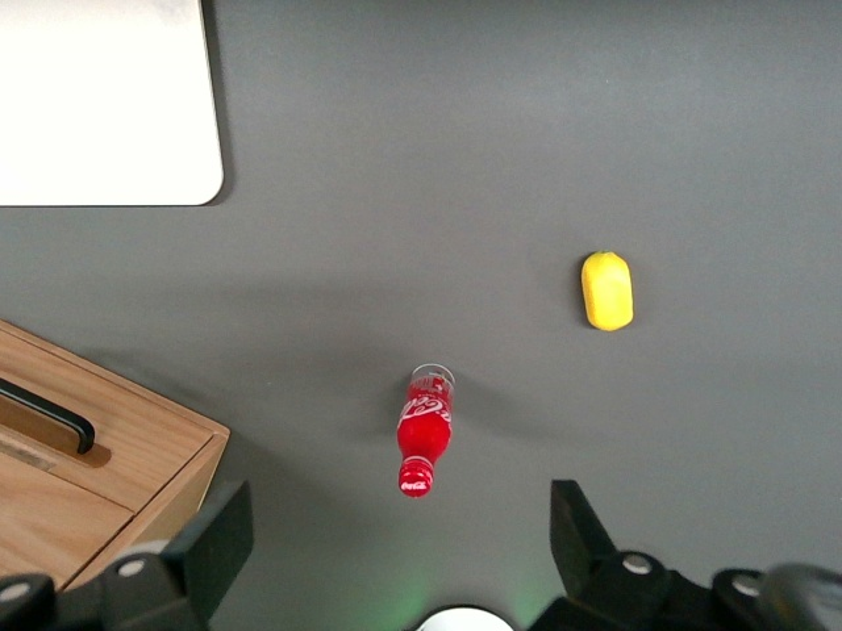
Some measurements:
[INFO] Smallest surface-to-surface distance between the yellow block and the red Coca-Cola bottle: 15.5 centimetres
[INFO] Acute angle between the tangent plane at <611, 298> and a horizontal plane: 7°
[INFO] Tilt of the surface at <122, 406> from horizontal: 89°
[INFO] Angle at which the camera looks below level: 71°
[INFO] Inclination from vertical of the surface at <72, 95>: 90°
